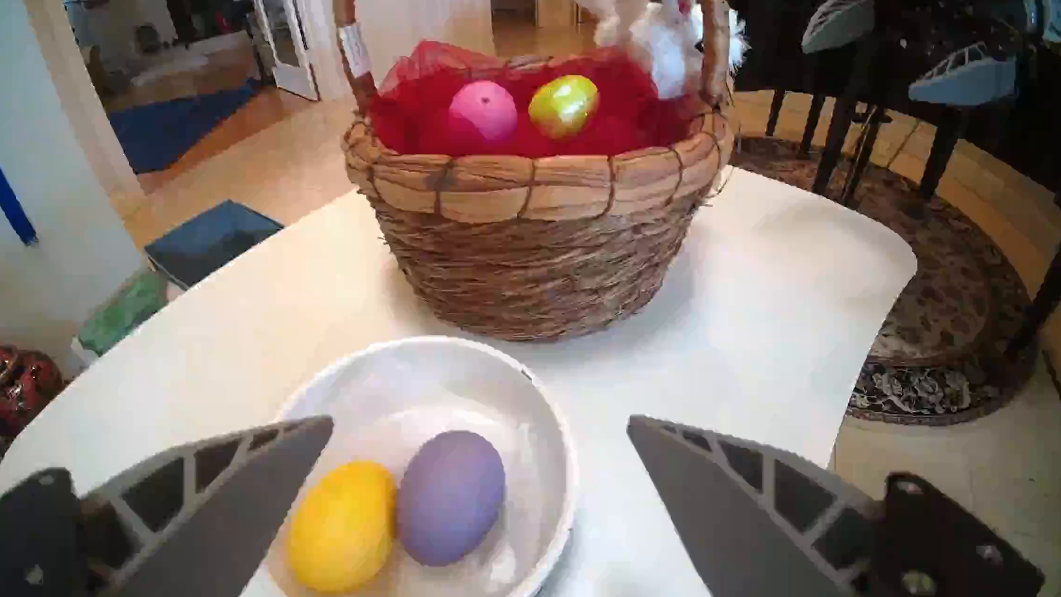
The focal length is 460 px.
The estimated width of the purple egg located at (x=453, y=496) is 4.1 centimeters.
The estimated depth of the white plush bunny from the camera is 25.6 centimeters.
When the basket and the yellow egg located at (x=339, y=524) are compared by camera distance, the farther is the basket.
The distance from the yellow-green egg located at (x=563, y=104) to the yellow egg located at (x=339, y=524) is 24.0 centimeters.
